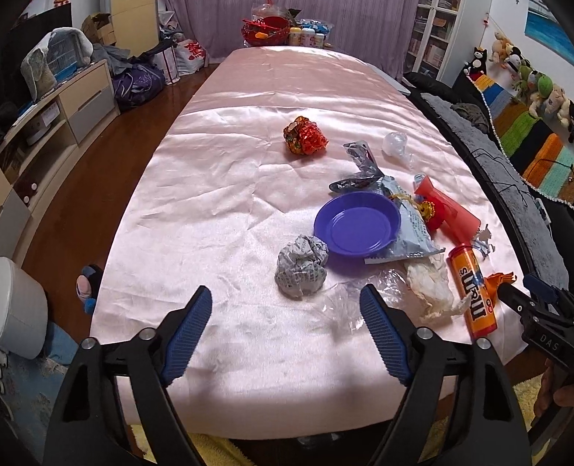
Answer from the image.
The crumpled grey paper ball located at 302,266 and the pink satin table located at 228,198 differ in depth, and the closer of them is the crumpled grey paper ball.
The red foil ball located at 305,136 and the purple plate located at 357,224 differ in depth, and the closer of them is the purple plate.
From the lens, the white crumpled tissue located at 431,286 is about 0.147 metres away.
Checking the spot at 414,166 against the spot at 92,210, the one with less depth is the spot at 414,166.
